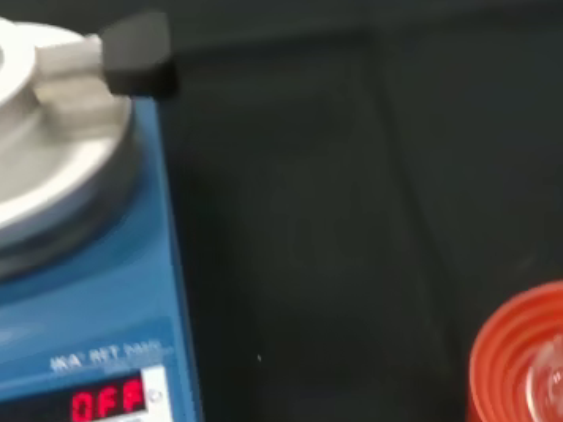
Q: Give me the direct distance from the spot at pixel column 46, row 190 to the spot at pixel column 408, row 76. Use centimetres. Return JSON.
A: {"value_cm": 25}
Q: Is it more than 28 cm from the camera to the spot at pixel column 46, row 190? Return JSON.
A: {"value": true}
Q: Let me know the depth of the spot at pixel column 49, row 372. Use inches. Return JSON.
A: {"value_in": 15}
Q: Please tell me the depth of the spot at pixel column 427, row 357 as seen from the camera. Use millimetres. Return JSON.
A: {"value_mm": 423}
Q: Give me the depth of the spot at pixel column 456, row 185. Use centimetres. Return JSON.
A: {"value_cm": 50}
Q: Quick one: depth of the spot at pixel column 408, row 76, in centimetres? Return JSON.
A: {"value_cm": 56}
